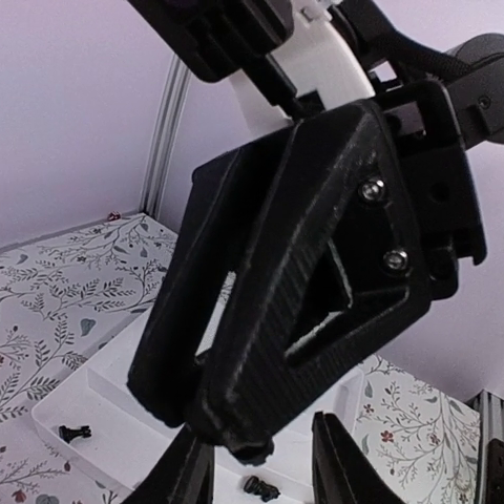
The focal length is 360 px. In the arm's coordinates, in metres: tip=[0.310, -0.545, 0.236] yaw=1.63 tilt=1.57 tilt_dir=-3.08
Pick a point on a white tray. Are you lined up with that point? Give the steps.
White tray: at (129, 441)
Going straight down, the gripper lands at: (263, 428)
Gap right in the image: about -0.056 m
Gap up in the image: about 0.113 m (as if seen from straight overhead; perspective puts the point's pixel below the landing spot)
Image right, in the arm's axes = (cos(yaw), sin(yaw)) = (cos(1.63), sin(1.63)) = (-0.059, 0.998)
Image up, in the arm's axes = (-sin(yaw), cos(yaw)) = (-0.998, -0.059)
Move = gap right * image right + gap up * image up = -0.056 * (-0.059, 0.998) + 0.113 * (-0.998, -0.059) = (-0.109, -0.063) m
Target = tip + move = (0.310, -0.545) + (-0.109, -0.063) = (0.201, -0.608) m
Distance to move = sqrt((-0.109)^2 + (-0.063)^2) = 0.126 m
Lined up (within 0.02 m)? 0.126 >= 0.02, so no
